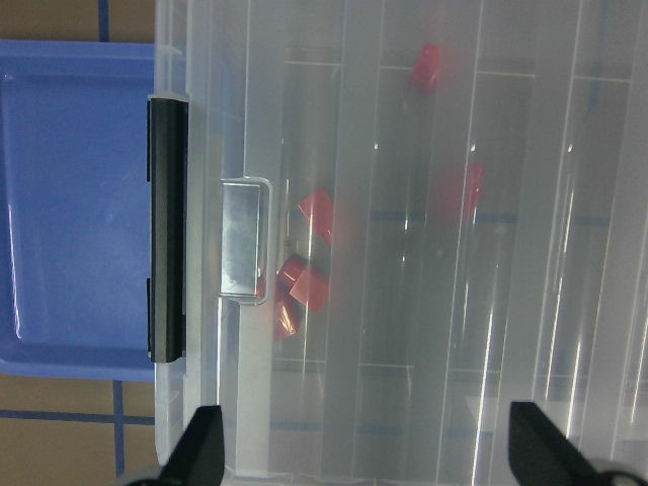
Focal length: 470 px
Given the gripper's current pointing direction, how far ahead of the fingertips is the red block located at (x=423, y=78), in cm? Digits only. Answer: 14.0
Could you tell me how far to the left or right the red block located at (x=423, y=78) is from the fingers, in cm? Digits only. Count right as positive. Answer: 4.5
